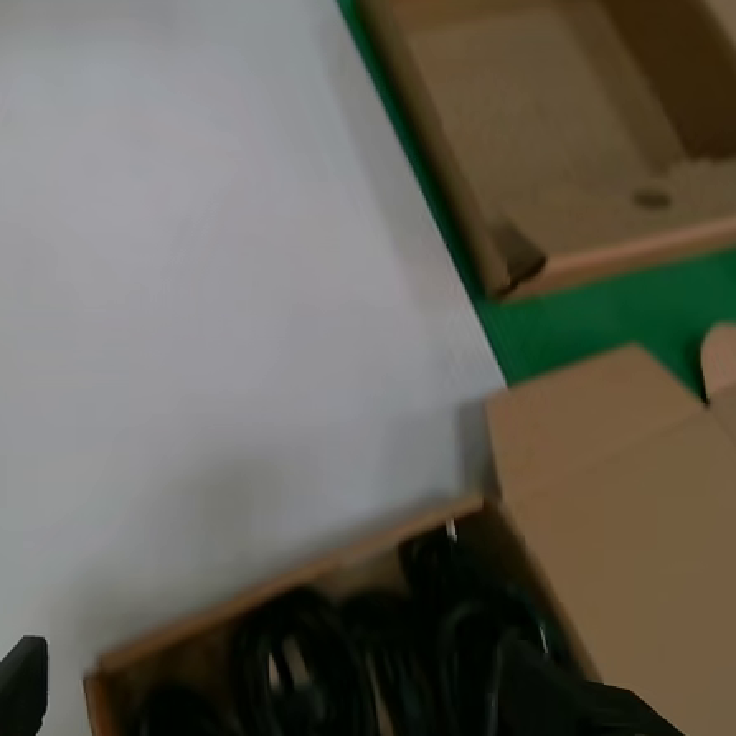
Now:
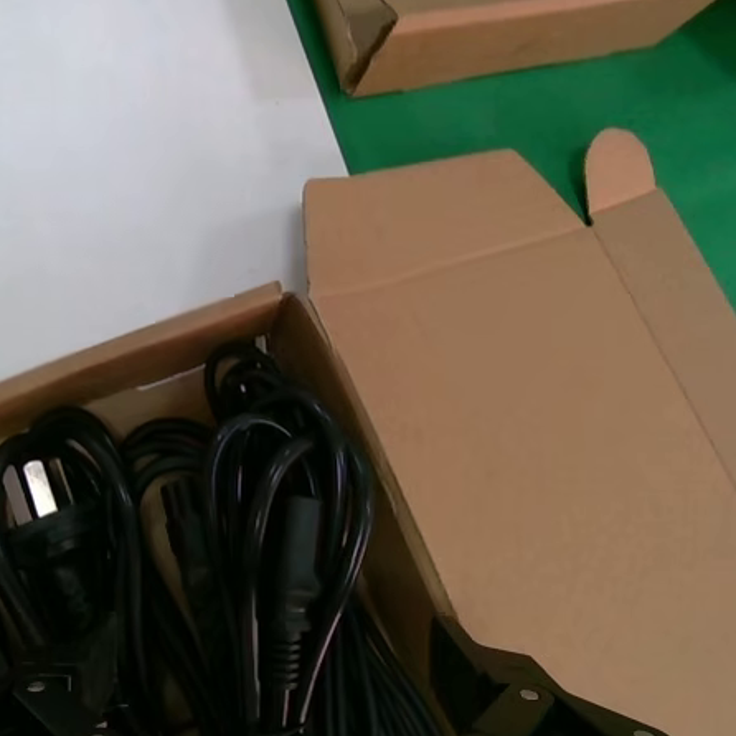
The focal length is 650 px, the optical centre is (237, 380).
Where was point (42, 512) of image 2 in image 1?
[297, 688]
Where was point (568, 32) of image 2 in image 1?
[678, 249]
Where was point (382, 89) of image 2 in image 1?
[522, 297]
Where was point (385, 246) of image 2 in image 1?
[551, 448]
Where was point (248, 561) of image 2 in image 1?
[483, 732]
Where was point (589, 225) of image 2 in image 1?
[707, 405]
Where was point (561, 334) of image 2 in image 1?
[699, 511]
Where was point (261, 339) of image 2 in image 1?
[451, 524]
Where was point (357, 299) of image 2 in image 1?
[537, 499]
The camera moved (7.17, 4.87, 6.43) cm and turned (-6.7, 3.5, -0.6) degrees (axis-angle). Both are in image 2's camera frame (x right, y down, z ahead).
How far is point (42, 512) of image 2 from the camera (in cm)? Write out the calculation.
In image 1: (297, 688)
Lens distortion: small
Corrected for the turn = (297, 688) rotated by (6.7, -3.5, 0.6) degrees = (253, 599)
Disparity in x = 253 - 42 = 211 px
Pixels from centre = 253 - 237 = 16 px
Depth = (focal length · move right - pixels from centre · move ahead) / disparity = (650 · 7.17 - 16 · 6.43) / 211 = (4660.5 - 102.88) / 211 = 4557.62 / 211 = 21.6 cm
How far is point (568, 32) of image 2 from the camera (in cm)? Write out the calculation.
In image 1: (678, 249)
Lens distortion: small
Corrected for the turn = (678, 249) rotated by (6.7, -3.5, 0.6) degrees = (636, 179)
Disparity in y = 179 - 32 = 147 px
Pixels from centre = 179 - 380 = -201 px
Depth = (focal length · move down - pixels from centre · move ahead) / disparity = (650 · 4.87 - (-201) · 6.43) / 147 = (3165.5 - (-1292.43)) / 147 = 4457.93 / 147 = 30.3 cm
